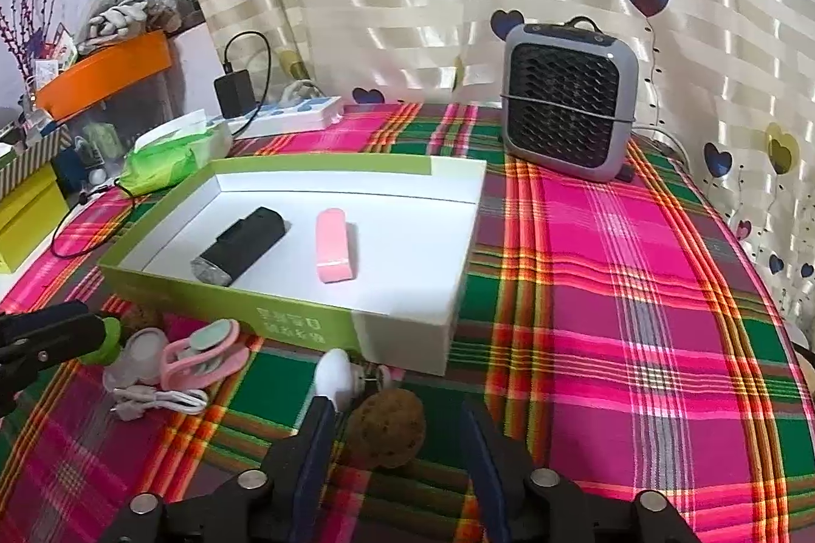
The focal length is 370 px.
Operator: If the image were rotated 90 degrees counterclockwise, would the brown walnut-like ball at (x=388, y=431) be above or below the pink clip?
Robot: above
Operator: Moving straight at a fixed speed, which of the grey mini heater or the brown walnut-like ball at (x=388, y=431) would take the camera fewer seconds to touch?
Robot: the brown walnut-like ball
Operator: If someone said the grey mini heater is to the right of the brown walnut-like ball at (x=388, y=431) in this photo, would they be wrong?
Robot: no
Operator: Which of the image's two halves, right or left, should you print if you want the pink clip out of the print?
Robot: right
Operator: Moving straight at a fixed speed, which of the grey mini heater or the brown walnut-like ball at (x=388, y=431) would take the camera fewer seconds to touch?
Robot: the brown walnut-like ball
